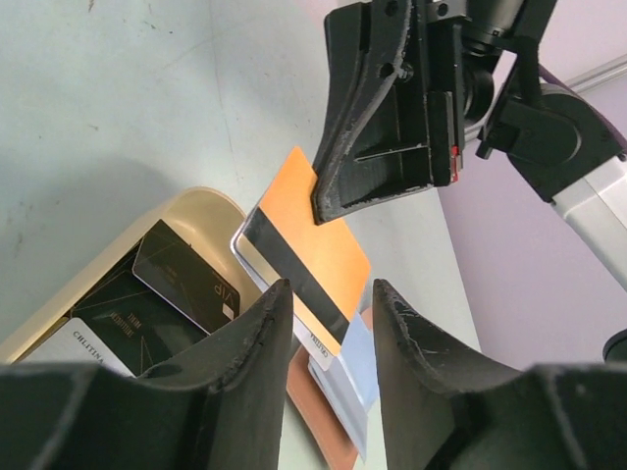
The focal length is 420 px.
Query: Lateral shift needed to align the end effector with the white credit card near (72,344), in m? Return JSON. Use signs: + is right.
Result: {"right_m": -0.109}
